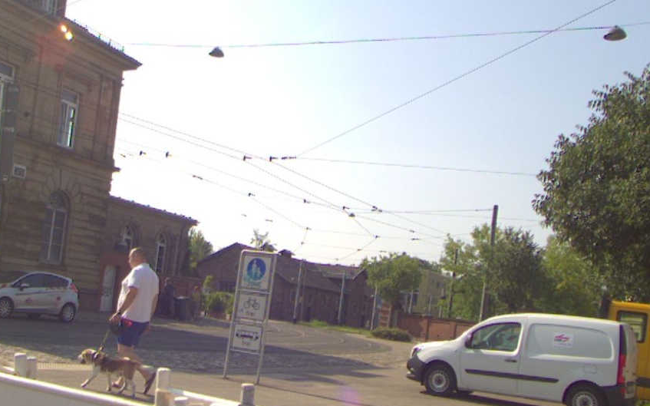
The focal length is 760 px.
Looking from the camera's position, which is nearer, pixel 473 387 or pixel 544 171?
pixel 473 387

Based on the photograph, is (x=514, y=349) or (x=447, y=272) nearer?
(x=514, y=349)

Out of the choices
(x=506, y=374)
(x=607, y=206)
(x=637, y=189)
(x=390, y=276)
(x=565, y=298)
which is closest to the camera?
(x=506, y=374)

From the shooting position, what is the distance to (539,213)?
21099mm

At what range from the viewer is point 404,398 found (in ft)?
45.0

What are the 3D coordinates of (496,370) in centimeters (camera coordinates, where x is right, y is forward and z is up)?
(322, 1464, -309)

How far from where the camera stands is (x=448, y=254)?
64.6 metres

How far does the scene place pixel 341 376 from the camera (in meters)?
17.1

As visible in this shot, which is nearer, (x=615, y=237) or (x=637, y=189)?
(x=637, y=189)

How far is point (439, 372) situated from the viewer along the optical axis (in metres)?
15.3

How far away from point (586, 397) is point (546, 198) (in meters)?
9.19

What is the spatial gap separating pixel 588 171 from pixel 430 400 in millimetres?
8951

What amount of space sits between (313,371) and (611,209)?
8038 mm

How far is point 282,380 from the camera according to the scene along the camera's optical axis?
14551 mm

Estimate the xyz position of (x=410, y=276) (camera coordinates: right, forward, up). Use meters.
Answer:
(6.15, 56.34, -5.29)

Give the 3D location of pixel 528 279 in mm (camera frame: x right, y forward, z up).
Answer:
(11611, 45407, -4407)

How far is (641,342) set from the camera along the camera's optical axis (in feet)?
56.1

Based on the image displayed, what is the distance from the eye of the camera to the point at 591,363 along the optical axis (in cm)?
1394

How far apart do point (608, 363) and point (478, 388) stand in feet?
7.73

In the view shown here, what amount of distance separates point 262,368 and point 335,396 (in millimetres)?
4450

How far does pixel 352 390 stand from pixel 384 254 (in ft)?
146

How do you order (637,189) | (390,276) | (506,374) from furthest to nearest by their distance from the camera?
(390,276) → (637,189) → (506,374)

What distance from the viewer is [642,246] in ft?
61.0
